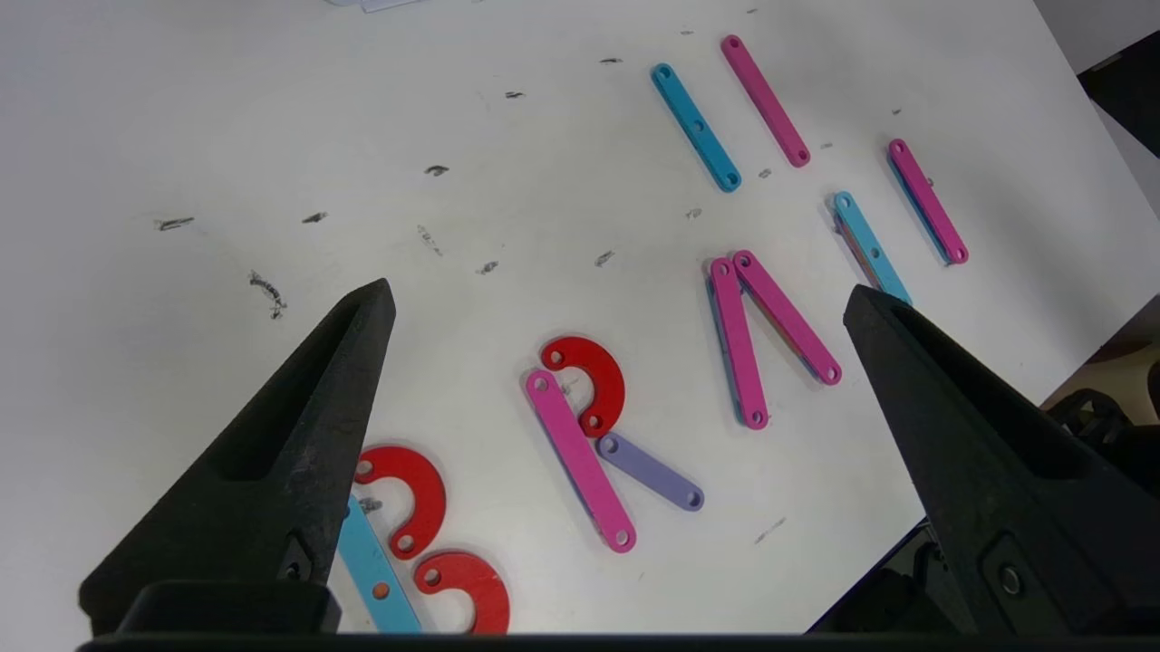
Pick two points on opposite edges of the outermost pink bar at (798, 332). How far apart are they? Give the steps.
Real span: about 13.1 cm
Edges: (736, 254), (838, 383)
Span in pixels = sqrt((838 - 736)^2 + (383 - 254)^2) = 164 px
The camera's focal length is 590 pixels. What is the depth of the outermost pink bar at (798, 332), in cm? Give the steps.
Distance = focal length * real span / span in pixels = 590 * 13.1 / 164 = 47.1 cm
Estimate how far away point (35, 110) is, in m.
0.337
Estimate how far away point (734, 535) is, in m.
0.417
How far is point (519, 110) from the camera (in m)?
0.433
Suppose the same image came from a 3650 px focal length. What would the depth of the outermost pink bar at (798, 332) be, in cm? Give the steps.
Distance = focal length * real span / span in pixels = 3650 * 13.1 / 164 = 291.6 cm
